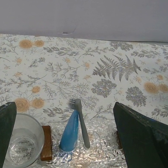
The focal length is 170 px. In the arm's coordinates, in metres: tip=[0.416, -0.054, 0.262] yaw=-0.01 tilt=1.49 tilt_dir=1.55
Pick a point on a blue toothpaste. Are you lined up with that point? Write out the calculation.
Blue toothpaste: at (71, 131)
Spot straight below the gripper: (52, 151)
Offset right in the picture ≈ 0.022 m
Offset up in the picture ≈ 0.013 m
Picture right, in the arm's axes = (cos(yaw), sin(yaw)) = (cos(-0.01), sin(-0.01)) = (1.000, -0.010)
Picture up, in the arm's axes = (-sin(yaw), cos(yaw)) = (0.010, 1.000)
Move = offset right * picture right + offset up * picture up = 0.022 * (1.000, -0.010) + 0.013 * (0.010, 1.000) = (0.022, 0.013) m
Goal = tip + move = (0.416, -0.054) + (0.022, 0.013) = (0.438, -0.041) m
Distance to move = sqrt(0.022^2 + 0.013^2) = 0.026 m
Lined up (within 0.02 m)? 0.026 >= 0.02, so no
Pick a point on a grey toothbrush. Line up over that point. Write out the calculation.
Grey toothbrush: at (82, 125)
Spot straight below the gripper: (52, 151)
Offset right in the picture ≈ 0.045 m
Offset up in the picture ≈ 0.032 m
Picture right, in the arm's axes = (cos(yaw), sin(yaw)) = (cos(-0.01), sin(-0.01)) = (1.000, -0.010)
Picture up, in the arm's axes = (-sin(yaw), cos(yaw)) = (0.010, 1.000)
Move = offset right * picture right + offset up * picture up = 0.045 * (1.000, -0.010) + 0.032 * (0.010, 1.000) = (0.045, 0.032) m
Goal = tip + move = (0.416, -0.054) + (0.045, 0.032) = (0.461, -0.022) m
Distance to move = sqrt(0.045^2 + 0.032^2) = 0.055 m
Lined up before moving (within 0.02 m)? 0.055 >= 0.02, so no
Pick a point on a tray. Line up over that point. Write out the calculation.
Tray: at (104, 162)
Spot straight below the gripper: (52, 151)
Offset right in the picture ≈ 0.115 m
Offset up in the picture ≈ 0.000 m
Picture right, in the arm's axes = (cos(yaw), sin(yaw)) = (cos(-0.01), sin(-0.01)) = (1.000, -0.010)
Picture up, in the arm's axes = (-sin(yaw), cos(yaw)) = (0.010, 1.000)
Move = offset right * picture right + offset up * picture up = 0.115 * (1.000, -0.010) + 0.000 * (0.010, 1.000) = (0.115, -0.001) m
Goal = tip + move = (0.416, -0.054) + (0.115, -0.001) = (0.531, -0.055) m
Distance to move = sqrt(0.115^2 + (-0.001)^2) = 0.115 m
Lined up before moving (within 0.02 m)? 0.115 >= 0.02, so no
